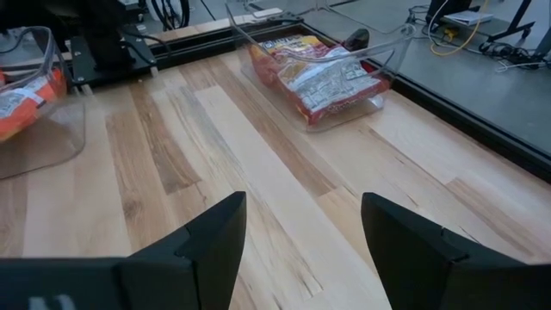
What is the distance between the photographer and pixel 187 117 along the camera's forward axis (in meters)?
0.412

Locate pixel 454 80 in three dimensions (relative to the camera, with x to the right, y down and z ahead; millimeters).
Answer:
(1287, -548, 2037)

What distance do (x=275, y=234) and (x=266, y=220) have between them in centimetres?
1.8

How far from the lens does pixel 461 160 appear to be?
1.099 ft

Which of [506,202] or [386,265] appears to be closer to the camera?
[386,265]

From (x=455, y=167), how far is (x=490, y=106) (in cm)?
192.5

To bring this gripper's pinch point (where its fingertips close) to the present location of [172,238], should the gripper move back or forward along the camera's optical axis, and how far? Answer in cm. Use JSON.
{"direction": "back", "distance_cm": 4.0}

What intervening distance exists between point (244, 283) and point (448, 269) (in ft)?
0.677

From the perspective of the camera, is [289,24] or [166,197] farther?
[289,24]

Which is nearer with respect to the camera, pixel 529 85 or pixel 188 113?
pixel 188 113

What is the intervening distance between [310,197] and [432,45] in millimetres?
2730

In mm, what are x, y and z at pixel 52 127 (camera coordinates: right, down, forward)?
(-325, -40, 400)

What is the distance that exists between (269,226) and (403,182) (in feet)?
0.521

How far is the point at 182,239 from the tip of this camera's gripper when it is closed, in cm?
5.3

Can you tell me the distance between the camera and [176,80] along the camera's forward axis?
48.7 cm

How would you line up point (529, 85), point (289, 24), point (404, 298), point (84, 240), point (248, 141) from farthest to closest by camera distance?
point (529, 85) > point (289, 24) > point (248, 141) > point (84, 240) > point (404, 298)

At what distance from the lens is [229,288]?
8.4 cm

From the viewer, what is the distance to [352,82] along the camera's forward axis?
0.377 m

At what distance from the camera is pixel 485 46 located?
230.8cm

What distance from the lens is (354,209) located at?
289 millimetres

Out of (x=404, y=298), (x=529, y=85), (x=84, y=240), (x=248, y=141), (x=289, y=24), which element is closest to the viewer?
(x=404, y=298)

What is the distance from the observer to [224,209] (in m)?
0.088

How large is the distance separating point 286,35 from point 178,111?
29.8 cm

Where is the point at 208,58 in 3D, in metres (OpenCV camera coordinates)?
(-0.135, -0.189, 0.544)

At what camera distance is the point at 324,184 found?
0.314 m

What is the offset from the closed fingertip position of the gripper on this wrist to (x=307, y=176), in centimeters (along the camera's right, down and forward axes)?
(2.3, 0.6, 21.4)

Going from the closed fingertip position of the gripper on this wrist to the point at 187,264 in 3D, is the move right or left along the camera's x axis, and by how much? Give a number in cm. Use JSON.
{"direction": "left", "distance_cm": 2.9}
